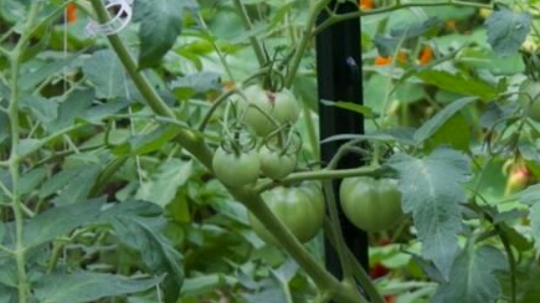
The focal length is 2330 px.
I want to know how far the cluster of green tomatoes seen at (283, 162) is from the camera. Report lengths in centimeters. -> 199 cm
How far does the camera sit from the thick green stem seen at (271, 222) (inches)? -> 80 in
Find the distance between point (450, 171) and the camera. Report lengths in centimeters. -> 192 cm
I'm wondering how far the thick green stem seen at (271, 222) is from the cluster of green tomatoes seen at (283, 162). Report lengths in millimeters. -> 73 mm
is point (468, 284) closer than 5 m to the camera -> Yes
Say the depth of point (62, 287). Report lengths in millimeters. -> 1925 mm
